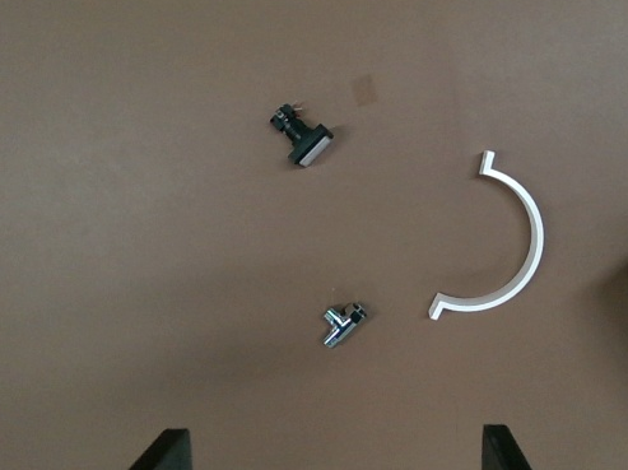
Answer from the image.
The distance separating the white C-shaped strip from the fingertips is 415 millimeters.
